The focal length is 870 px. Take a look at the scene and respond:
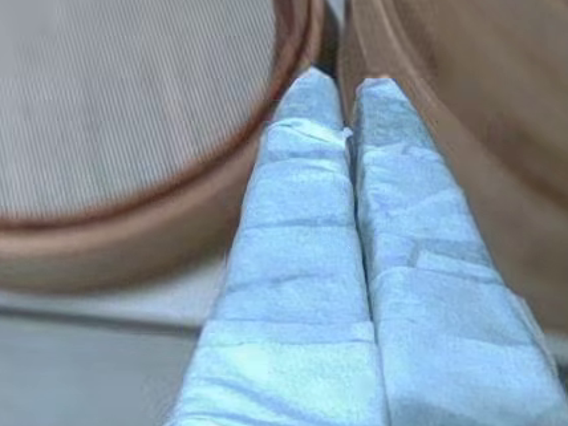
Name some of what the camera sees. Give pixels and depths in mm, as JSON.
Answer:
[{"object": "low single steamer", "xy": [41, 39], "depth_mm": 447}]

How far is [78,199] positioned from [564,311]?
0.773 feet

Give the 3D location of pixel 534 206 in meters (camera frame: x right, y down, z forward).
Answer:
(0.098, -0.003, 0.340)

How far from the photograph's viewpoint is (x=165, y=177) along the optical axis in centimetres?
38.9

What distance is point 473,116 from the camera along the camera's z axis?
319 millimetres

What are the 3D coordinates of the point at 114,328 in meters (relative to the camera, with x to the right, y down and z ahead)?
(-0.087, 0.059, 0.450)

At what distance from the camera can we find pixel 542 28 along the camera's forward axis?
0.255 m

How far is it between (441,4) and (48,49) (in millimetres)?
237

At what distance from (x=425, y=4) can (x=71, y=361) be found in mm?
331

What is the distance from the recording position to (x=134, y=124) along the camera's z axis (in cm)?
42.9

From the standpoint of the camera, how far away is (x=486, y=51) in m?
0.283

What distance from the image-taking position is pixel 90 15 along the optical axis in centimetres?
45.6

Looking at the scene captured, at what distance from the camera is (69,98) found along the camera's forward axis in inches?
17.07

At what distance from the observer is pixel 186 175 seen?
0.389m

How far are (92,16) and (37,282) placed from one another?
0.473 feet
